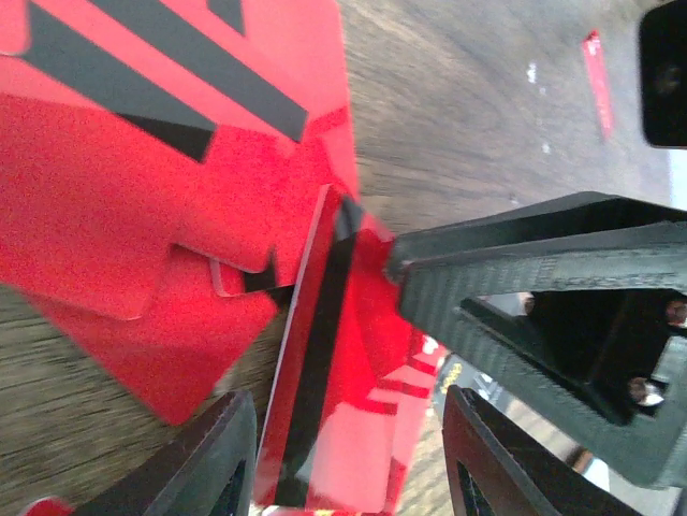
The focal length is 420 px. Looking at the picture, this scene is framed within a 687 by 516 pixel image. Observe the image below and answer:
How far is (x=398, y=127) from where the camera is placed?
0.153 m

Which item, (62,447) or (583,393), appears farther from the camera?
(583,393)

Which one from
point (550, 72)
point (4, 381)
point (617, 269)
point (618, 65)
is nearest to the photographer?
point (4, 381)

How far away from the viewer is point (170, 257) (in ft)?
0.296

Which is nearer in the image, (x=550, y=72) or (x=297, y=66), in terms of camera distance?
(x=297, y=66)

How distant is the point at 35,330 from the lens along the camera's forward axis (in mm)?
74

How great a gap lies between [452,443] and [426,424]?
7.1cm

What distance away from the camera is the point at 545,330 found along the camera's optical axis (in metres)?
0.143

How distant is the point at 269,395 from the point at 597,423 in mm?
83

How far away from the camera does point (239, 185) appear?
10.2 cm

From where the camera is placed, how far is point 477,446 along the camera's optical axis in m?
0.072

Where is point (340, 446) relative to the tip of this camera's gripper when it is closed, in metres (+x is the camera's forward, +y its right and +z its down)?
(0.028, -0.003, 0.020)

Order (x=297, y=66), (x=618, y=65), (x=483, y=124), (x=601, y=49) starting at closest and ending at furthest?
(x=297, y=66)
(x=483, y=124)
(x=601, y=49)
(x=618, y=65)

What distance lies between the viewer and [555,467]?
0.059 m

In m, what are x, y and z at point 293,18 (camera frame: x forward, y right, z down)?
(0.119, -0.016, -0.069)

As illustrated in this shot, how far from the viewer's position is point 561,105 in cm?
28.3

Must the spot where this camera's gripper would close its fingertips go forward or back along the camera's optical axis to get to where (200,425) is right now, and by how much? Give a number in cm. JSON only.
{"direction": "back", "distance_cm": 2.2}

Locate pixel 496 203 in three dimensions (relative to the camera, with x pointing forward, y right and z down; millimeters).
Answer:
(206, 73, -28)

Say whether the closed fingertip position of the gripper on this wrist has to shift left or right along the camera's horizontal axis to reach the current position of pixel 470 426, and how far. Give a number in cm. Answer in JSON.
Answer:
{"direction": "right", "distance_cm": 2.1}

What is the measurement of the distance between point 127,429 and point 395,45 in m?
0.147

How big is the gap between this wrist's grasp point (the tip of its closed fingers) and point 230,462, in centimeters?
2.9

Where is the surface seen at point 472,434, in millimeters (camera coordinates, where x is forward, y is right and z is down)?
(74, 22, 30)

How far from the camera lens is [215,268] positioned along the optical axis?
0.320 feet

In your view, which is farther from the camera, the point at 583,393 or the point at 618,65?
the point at 618,65

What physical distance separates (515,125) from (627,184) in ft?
0.840

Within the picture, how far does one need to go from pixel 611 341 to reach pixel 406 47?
0.403ft

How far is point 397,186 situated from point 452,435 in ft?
0.292
